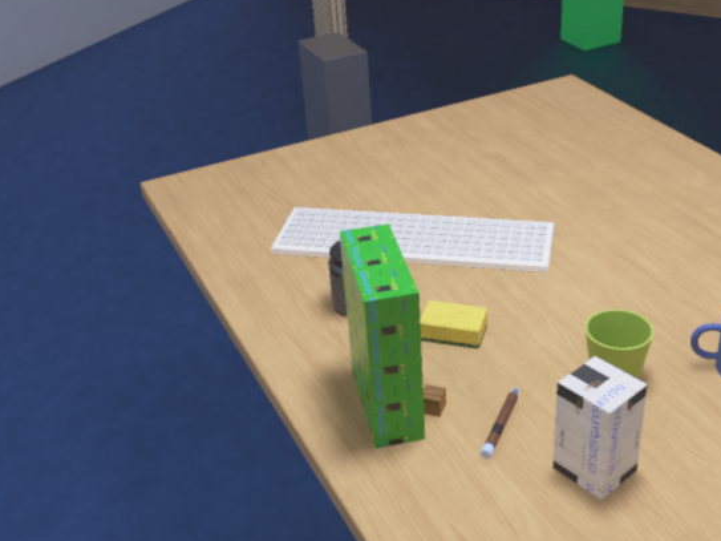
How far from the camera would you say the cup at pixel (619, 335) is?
It's roughly 1.25 metres from the lens.

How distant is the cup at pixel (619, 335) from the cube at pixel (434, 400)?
The distance is about 0.26 metres.

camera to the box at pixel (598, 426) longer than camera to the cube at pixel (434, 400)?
No

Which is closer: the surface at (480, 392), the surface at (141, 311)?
That's the surface at (480, 392).

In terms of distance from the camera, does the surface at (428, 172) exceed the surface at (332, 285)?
Yes

